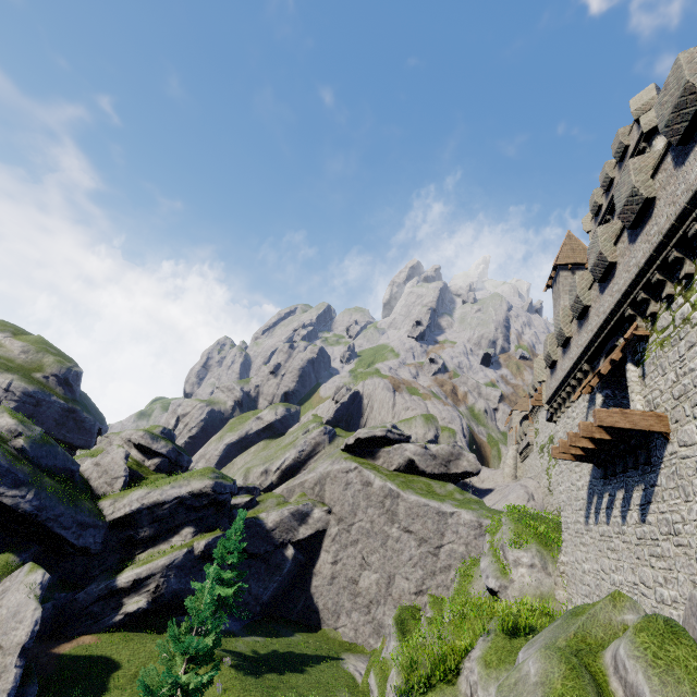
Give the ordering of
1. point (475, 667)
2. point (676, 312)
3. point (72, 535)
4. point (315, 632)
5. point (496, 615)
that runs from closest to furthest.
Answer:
point (676, 312), point (475, 667), point (496, 615), point (72, 535), point (315, 632)

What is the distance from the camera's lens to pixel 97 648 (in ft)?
85.0

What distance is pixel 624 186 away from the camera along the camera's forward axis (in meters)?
11.7

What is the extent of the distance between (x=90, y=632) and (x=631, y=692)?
125ft

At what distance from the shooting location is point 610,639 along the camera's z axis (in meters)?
6.60

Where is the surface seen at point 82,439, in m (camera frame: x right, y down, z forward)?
(-39.64, 13.54, 51.88)

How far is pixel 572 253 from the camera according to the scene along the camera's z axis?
110 ft

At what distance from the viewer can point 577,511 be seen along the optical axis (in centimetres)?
1733

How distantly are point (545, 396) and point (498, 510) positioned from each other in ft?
68.5

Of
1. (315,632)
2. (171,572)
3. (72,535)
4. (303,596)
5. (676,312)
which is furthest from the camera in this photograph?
(303,596)

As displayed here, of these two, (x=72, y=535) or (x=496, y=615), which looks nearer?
(x=496, y=615)

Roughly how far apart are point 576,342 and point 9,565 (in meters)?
40.9

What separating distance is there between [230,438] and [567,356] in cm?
6493

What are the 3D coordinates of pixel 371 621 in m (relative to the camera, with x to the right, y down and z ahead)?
(2.40, 27.99, 35.75)

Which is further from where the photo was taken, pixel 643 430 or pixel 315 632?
pixel 315 632

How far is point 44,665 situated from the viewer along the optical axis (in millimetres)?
23766

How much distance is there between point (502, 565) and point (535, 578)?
2070 mm

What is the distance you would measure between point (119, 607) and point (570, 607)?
110 ft

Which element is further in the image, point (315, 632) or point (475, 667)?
point (315, 632)

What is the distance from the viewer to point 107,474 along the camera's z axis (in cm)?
3509

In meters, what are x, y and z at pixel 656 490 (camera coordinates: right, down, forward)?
(9.32, 4.30, 10.55)

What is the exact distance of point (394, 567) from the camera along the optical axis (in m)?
36.2

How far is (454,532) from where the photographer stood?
34.7 metres
